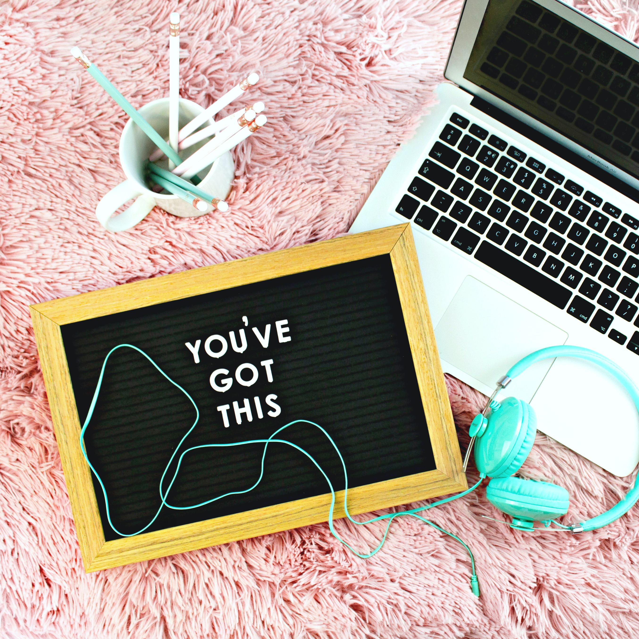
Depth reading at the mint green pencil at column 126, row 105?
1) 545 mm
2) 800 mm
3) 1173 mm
1
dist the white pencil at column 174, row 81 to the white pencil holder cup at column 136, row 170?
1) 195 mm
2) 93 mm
2
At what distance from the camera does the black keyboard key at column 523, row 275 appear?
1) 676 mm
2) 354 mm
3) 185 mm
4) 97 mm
1
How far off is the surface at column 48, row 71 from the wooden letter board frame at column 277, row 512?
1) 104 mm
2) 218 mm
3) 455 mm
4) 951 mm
3
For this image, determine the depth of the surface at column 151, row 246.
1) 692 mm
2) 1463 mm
1
